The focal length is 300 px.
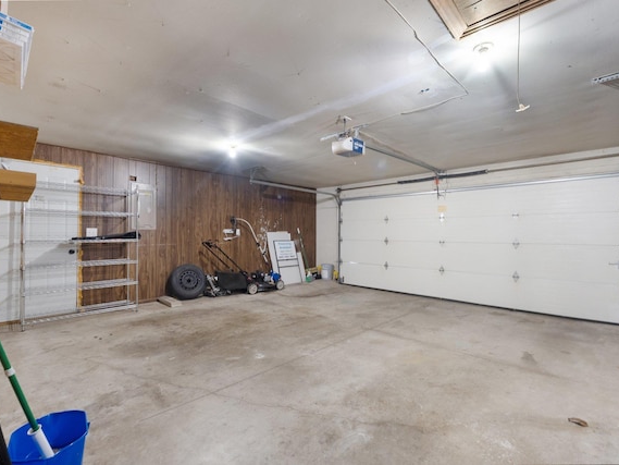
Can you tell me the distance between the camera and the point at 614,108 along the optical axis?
2995 millimetres

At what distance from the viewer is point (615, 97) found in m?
2.76

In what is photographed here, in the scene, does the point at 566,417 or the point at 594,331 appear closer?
the point at 566,417

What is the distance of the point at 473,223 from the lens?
5.47m

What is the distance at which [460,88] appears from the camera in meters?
2.61

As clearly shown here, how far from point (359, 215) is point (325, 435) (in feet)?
19.2

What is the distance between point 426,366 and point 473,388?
18.0 inches

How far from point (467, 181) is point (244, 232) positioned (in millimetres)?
4739

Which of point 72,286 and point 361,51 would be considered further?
point 72,286

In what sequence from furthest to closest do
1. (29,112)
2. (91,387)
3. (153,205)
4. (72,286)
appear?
(153,205), (72,286), (29,112), (91,387)

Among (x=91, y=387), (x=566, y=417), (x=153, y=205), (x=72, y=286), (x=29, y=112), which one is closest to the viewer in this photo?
(x=566, y=417)

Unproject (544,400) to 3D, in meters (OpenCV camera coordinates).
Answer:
(1.75, 1.24, 2.20)

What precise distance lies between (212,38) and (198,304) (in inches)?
171

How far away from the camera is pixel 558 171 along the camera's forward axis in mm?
4665

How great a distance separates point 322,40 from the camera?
2025 mm

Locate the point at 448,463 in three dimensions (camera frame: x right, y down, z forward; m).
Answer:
(0.75, 1.24, 1.61)

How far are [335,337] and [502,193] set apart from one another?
3.93 m

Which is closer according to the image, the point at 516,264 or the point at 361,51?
the point at 361,51

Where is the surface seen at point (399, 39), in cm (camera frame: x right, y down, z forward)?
(60, -128, 199)

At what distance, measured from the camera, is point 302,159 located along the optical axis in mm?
5133

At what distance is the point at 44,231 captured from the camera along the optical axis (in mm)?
4364

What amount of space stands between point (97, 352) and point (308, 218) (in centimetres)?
581

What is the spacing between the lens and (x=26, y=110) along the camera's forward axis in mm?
3241
